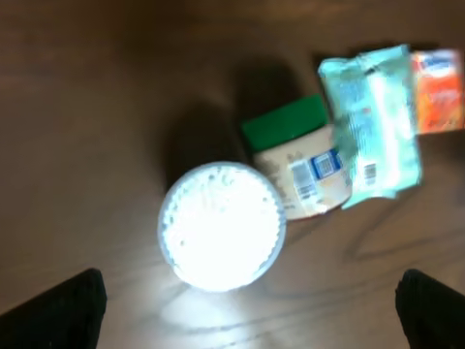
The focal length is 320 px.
Question: Determine the physical width of the round white-lidded container.
(A) 0.155 m (B) 0.318 m (C) 0.076 m
Answer: (C) 0.076 m

Question: Tell me the distance between the camera and the green-lidded plastic jar.
(A) 0.105 m (B) 0.152 m (C) 0.073 m (D) 0.219 m
Answer: (D) 0.219 m

Question: Which has more distance from the camera: the round white-lidded container or the pale teal foil packet seen at <370, 122>?
(A) the pale teal foil packet (B) the round white-lidded container
Answer: (A) the pale teal foil packet

Question: Compute the norm of the vector from the small orange tissue packet seen at <439, 91> to the green-lidded plastic jar seen at <300, 159>.
(A) 0.251 m (B) 0.157 m
Answer: (B) 0.157 m

